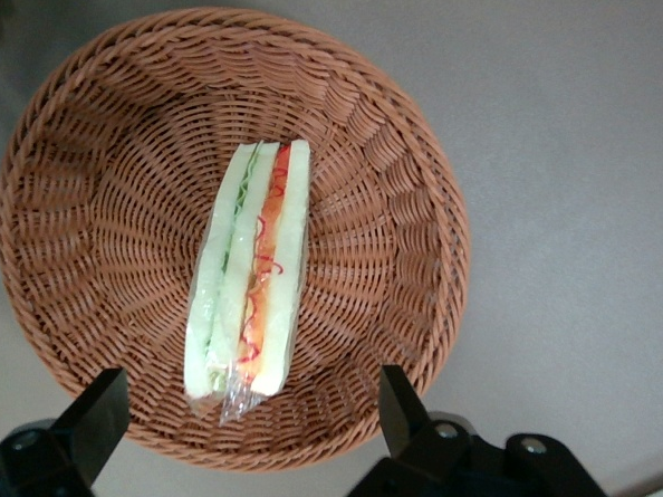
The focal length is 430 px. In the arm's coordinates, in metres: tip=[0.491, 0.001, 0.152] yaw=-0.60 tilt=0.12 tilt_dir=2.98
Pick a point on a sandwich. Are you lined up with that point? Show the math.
Sandwich: pixel (249, 269)
Going straight down, the gripper lands at: (293, 325)
Gap right in the image ≈ -0.024 m
Gap up in the image ≈ 0.024 m
Image right, in the arm's axes = (cos(yaw), sin(yaw)) = (cos(-0.60), sin(-0.60)) = (0.825, -0.565)
Image up, in the arm's axes = (-sin(yaw), cos(yaw)) = (0.565, 0.825)
Move = gap right × image right + gap up × image up = -0.024 × (0.825, -0.565) + 0.024 × (0.565, 0.825) = (-0.006, 0.033) m
New position = tip + move = (0.491, 0.001) + (-0.006, 0.033) = (0.485, 0.034) m
Distance to move = √((-0.006)² + 0.033²) = 0.034 m
Lined up (within 0.02 m)? 0.034 ≥ 0.02, so no
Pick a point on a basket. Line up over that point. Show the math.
Basket: pixel (71, 185)
Going straight down, the gripper lands at: (293, 325)
Gap right in the image ≈ -0.160 m
Gap up in the image ≈ 0.059 m
Image right, in the arm's axes = (cos(yaw), sin(yaw)) = (cos(-0.60), sin(-0.60)) = (0.825, -0.565)
Image up, in the arm's axes = (-sin(yaw), cos(yaw)) = (0.565, 0.825)
Move = gap right × image right + gap up × image up = -0.160 × (0.825, -0.565) + 0.059 × (0.565, 0.825) = (-0.099, 0.139) m
New position = tip + move = (0.491, 0.001) + (-0.099, 0.139) = (0.392, 0.140) m
Distance to move = √((-0.099)² + 0.139²) = 0.171 m
Lined up to begin with (within 0.02 m)? 0.171 ≥ 0.02, so no
